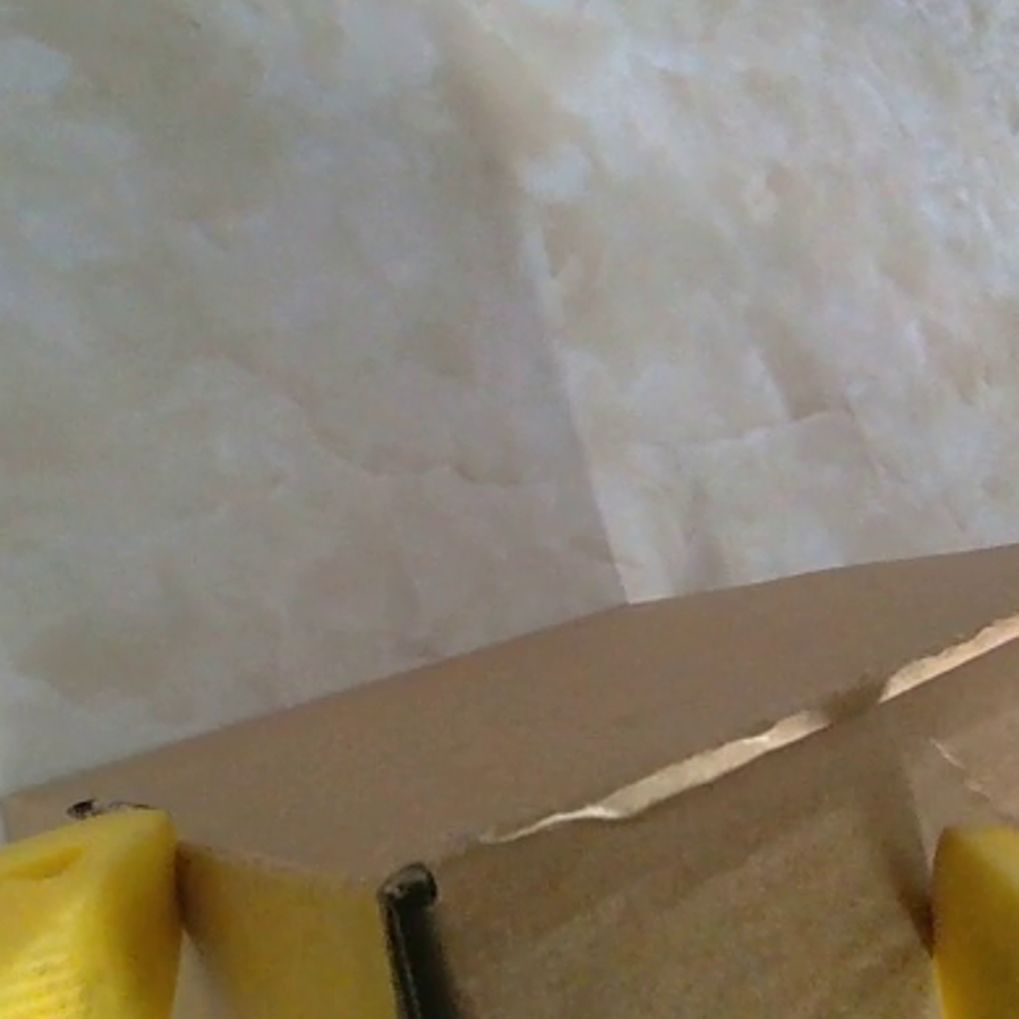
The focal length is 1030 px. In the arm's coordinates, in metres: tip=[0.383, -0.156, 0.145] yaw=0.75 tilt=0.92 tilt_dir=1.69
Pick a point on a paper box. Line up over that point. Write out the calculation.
Paper box: at (599, 863)
Going straight down, the gripper lands at: (558, 875)
Offset right in the image: about -0.011 m (measured parallel to the ground, though from here the point appears right of the landing spot)
Offset up in the image: about 0.003 m
Image right, in the arm's axes = (cos(yaw), sin(yaw)) = (cos(0.75), sin(0.75)) = (0.732, 0.682)
Image up, in the arm's axes = (-sin(yaw), cos(yaw)) = (-0.682, 0.732)
Move = offset right * image right + offset up * image up = -0.011 * (0.732, 0.682) + 0.003 * (-0.682, 0.732) = (-0.010, -0.005) m
Goal = tip + move = (0.383, -0.156) + (-0.010, -0.005) = (0.373, -0.161) m
Distance to move = sqrt((-0.010)^2 + (-0.005)^2) = 0.011 m
Already lined up (within 0.02 m)? 0.011 < 0.02, so yes
